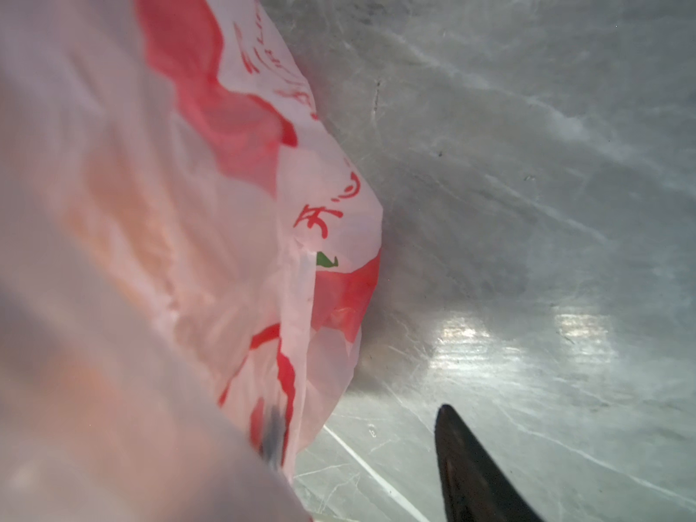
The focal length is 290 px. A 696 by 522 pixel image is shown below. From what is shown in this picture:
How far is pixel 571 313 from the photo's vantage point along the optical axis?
126mm

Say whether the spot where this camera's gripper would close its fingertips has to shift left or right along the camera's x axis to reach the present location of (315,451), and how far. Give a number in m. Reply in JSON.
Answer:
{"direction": "left", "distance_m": 0.024}

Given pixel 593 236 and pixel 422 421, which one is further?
pixel 422 421

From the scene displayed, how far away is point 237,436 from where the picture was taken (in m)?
0.069

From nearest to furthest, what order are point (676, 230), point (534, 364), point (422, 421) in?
point (676, 230)
point (534, 364)
point (422, 421)

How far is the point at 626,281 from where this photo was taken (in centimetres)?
11.6

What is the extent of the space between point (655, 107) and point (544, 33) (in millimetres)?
48

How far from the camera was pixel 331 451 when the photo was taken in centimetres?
19.7

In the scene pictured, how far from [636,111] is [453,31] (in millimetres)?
76

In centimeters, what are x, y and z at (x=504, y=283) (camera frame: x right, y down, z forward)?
(7.3, 1.0, 13.4)

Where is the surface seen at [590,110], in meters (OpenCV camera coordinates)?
(0.095, -0.055, 0.109)

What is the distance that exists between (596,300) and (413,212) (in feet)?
0.279

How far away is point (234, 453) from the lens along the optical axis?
67mm

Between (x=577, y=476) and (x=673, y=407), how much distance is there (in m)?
0.051

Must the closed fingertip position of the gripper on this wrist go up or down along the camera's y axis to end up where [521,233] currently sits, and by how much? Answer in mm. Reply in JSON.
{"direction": "up", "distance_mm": 60}

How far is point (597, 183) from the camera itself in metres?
0.113

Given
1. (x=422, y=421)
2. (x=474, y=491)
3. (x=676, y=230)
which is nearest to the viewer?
(x=474, y=491)

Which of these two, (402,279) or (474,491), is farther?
(402,279)

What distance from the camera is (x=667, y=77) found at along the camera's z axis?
99 millimetres

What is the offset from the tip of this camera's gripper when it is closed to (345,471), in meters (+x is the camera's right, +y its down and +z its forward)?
(-0.004, 0.081, 0.100)

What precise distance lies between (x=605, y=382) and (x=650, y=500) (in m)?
0.054

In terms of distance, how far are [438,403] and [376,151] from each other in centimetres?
13.0

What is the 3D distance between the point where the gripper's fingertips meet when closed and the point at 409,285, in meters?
0.074

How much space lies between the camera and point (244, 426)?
0.084 meters

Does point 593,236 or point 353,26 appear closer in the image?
point 593,236

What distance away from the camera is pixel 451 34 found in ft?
0.402

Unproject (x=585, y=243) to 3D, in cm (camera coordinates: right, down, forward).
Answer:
(9.9, -0.7, 11.8)
